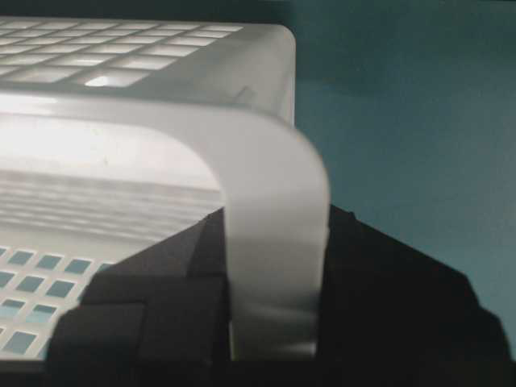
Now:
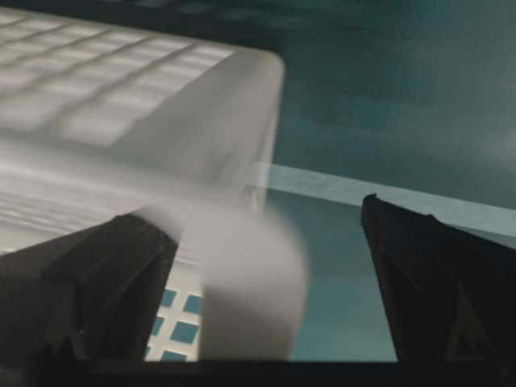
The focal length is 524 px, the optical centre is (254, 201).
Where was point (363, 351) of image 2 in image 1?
out of view
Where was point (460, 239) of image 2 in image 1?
on the gripper
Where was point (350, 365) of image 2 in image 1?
on the gripper
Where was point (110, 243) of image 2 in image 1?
on the gripper
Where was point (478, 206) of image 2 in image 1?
out of view
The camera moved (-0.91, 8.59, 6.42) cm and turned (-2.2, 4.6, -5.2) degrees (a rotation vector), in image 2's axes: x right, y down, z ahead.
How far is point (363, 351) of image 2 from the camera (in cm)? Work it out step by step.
Same point in image 1: out of view, so can't triangulate
Depth by eye ≈ 24.8 cm
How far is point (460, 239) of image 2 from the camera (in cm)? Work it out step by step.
Same point in image 1: it moves with the camera, so can't triangulate
Depth by eye ≈ 11.1 cm
